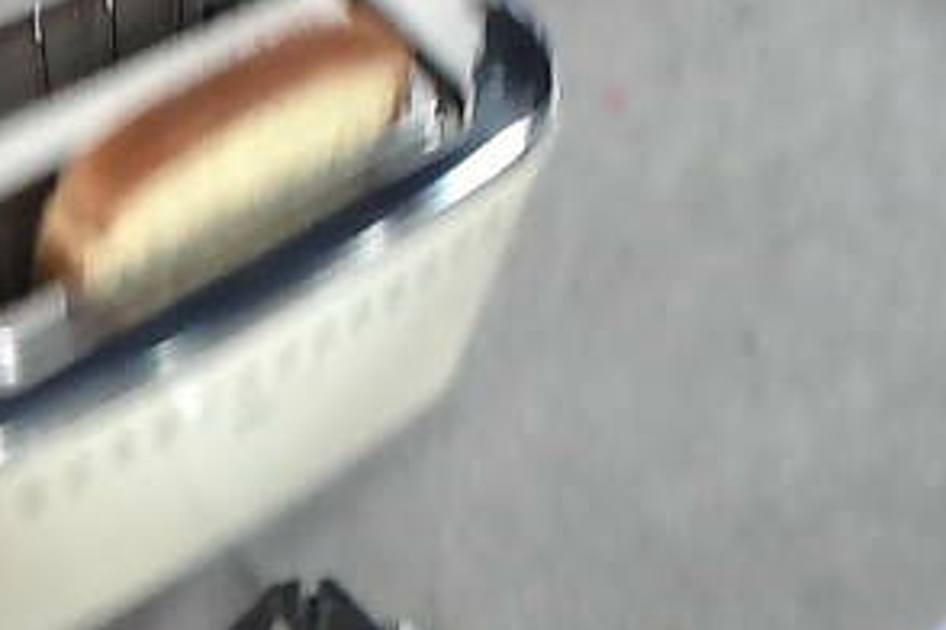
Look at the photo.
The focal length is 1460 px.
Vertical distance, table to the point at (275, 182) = 187 mm.
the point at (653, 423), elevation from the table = 0 mm.
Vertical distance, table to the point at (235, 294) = 181 mm.
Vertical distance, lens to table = 501 mm.
